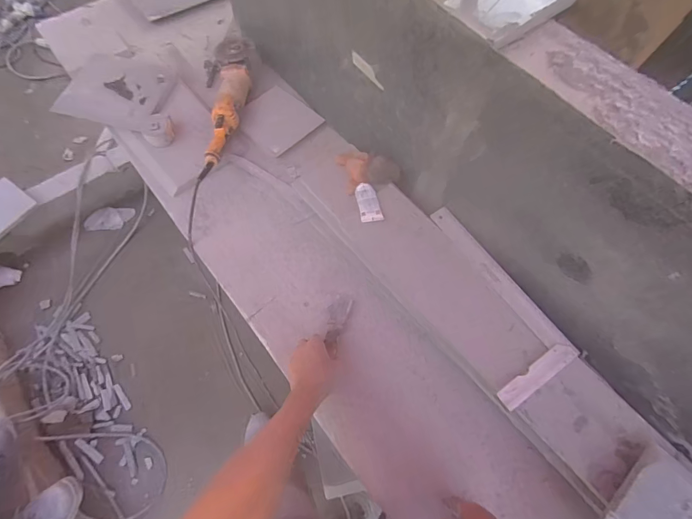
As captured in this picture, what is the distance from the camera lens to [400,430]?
677 millimetres

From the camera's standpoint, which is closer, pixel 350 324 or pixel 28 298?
pixel 350 324

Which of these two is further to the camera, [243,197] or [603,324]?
[243,197]

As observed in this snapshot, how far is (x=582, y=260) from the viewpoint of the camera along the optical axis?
1.839 feet

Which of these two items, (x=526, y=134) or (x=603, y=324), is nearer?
(x=526, y=134)

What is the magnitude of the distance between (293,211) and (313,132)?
0.243 m

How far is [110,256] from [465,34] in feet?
5.442

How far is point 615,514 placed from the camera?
1.728ft

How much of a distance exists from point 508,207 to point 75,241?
1697 millimetres

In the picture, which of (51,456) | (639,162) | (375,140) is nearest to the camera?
(639,162)

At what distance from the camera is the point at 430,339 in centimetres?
71.4

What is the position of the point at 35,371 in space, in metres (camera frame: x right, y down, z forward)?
(-1.142, 0.412, 1.354)

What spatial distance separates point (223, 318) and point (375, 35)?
1178 mm

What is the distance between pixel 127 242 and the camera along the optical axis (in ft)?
5.400

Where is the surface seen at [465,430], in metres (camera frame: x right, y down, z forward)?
(0.216, 0.309, 0.665)

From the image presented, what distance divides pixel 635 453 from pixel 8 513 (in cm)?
148.7

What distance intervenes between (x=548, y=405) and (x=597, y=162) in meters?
0.399

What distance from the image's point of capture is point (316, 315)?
0.744 meters

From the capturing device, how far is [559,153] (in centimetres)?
48.0

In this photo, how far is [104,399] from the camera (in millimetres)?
1363

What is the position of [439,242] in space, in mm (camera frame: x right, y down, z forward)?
(183, -33, 722)

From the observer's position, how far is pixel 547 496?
631mm

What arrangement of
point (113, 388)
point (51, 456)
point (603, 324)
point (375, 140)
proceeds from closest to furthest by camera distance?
point (603, 324) < point (375, 140) < point (51, 456) < point (113, 388)
